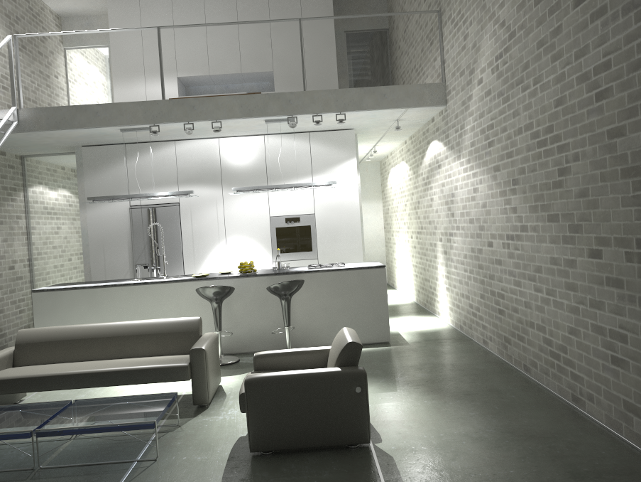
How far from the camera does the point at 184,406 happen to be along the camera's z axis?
18.5ft

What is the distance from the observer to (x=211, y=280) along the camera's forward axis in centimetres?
784

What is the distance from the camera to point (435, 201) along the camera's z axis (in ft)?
30.8

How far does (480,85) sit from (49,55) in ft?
28.2

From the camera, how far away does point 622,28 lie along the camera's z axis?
379 cm

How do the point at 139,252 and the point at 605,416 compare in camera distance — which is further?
the point at 139,252

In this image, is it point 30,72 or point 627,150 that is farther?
point 30,72

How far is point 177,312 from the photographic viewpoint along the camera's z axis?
7.84m

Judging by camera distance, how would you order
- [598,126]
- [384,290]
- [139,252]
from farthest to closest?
[139,252] → [384,290] → [598,126]

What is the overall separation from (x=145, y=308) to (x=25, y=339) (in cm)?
184

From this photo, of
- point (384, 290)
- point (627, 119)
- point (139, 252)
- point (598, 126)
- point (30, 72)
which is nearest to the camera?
point (627, 119)

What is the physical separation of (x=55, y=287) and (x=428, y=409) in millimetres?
5135

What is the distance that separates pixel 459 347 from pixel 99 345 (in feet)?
13.0

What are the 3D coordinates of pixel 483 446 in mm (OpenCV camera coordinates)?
(1083, 1358, 4185)

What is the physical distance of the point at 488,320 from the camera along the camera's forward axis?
7086 millimetres

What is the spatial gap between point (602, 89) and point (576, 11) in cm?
68

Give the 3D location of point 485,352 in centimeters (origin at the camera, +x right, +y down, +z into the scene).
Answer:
(184, 124, 703)

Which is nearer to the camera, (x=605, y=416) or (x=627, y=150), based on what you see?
(x=627, y=150)

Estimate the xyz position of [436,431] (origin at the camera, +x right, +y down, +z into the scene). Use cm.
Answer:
(83, 137, 452)

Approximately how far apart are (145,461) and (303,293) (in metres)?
3.79

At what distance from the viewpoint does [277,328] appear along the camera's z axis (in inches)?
310

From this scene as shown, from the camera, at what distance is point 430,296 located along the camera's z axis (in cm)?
1028

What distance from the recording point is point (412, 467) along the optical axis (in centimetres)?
391
